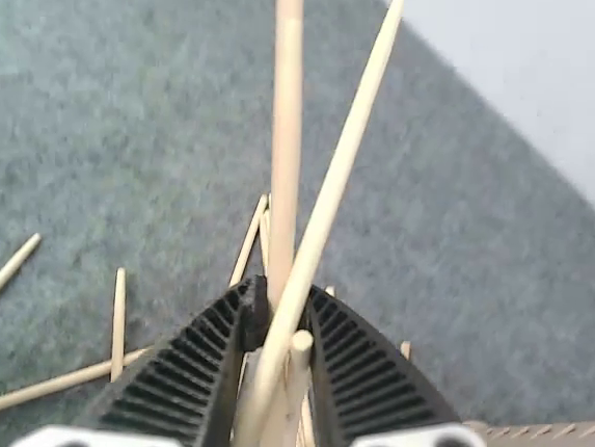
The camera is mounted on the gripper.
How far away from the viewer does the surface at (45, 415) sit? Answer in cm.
Roughly 25.5 centimetres from the viewpoint.
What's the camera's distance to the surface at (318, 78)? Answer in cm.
I'd say 38.9 centimetres.
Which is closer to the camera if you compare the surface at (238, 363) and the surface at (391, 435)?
The surface at (391, 435) is nearer the lens.
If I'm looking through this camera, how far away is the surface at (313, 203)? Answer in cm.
The camera is 34.0 centimetres from the surface at (313, 203).
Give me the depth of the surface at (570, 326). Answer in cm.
The surface at (570, 326) sits about 34.2 centimetres away.
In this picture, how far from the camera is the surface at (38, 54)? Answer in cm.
About 34.3 centimetres.
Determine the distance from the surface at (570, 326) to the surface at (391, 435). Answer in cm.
About 32.3 centimetres.
